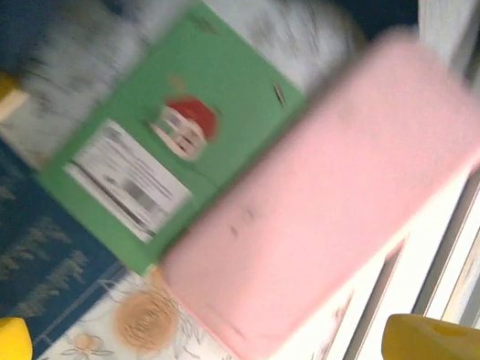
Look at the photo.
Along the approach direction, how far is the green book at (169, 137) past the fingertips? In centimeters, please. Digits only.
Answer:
14.0
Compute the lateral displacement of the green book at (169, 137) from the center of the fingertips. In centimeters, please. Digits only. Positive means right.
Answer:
-2.0
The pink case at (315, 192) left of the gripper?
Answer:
No
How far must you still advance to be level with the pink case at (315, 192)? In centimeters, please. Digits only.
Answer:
11.2
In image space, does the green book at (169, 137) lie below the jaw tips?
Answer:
No
